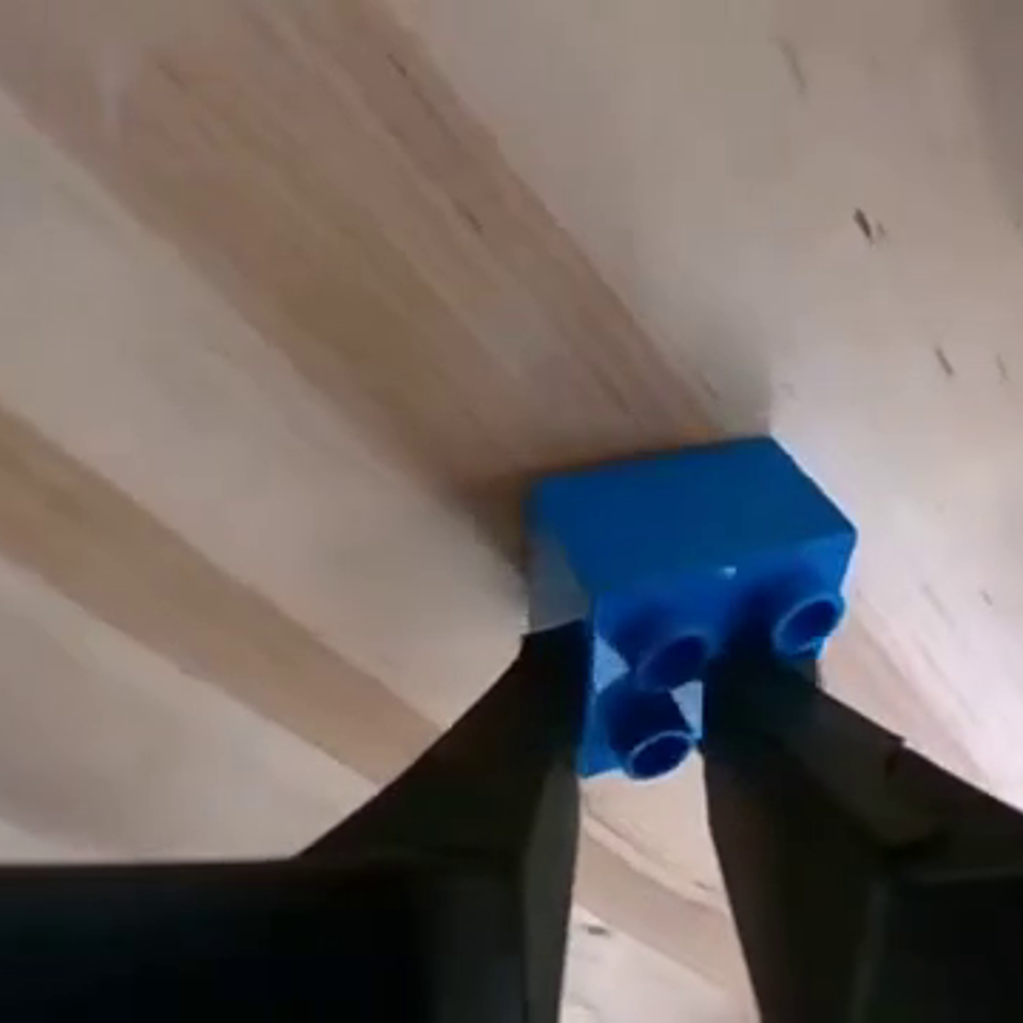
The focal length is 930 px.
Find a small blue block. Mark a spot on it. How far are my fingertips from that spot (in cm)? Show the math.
Where the fingertips would meet: at (649, 671), depth ≈ 10.9 cm
Small blue block: at (691, 581), depth ≈ 9.4 cm
Forward = object depth - fingertip depth = 9.4 - 10.9 = -1.5 cm
Right of the fingertips ≈ 0.3 cm
Down from the fingertips ≈ -1.2 cm
Straight-line distance = √(forward² + right² + down²) = √((-1.5)² + 0.3² + (-1.2)²) = 1.9 cm
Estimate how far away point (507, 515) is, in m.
0.12
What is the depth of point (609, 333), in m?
0.10
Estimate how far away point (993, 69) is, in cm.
8.9
